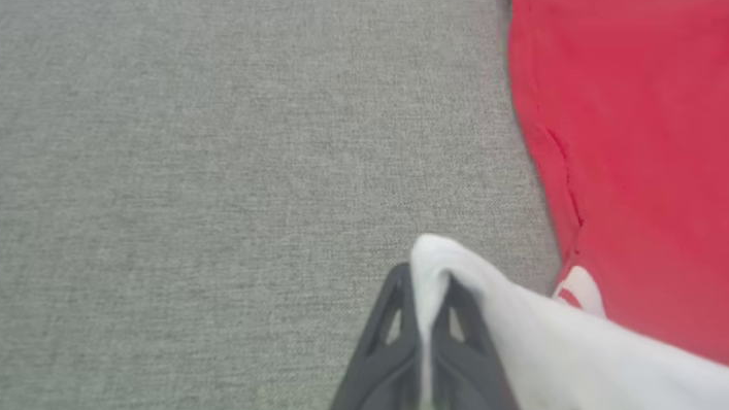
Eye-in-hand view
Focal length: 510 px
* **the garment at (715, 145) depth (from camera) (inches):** 7.5
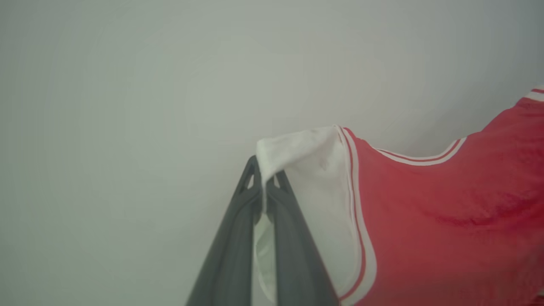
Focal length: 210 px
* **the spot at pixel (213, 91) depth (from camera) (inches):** 10.2
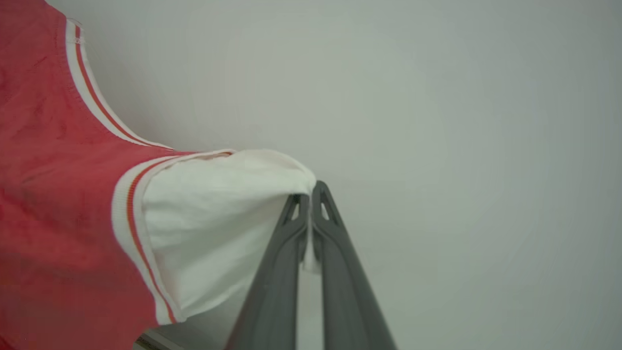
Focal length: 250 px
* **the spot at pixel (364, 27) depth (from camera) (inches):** 8.5
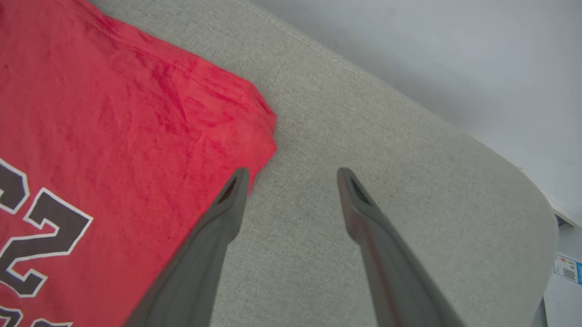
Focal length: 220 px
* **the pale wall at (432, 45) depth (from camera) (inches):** 12.3
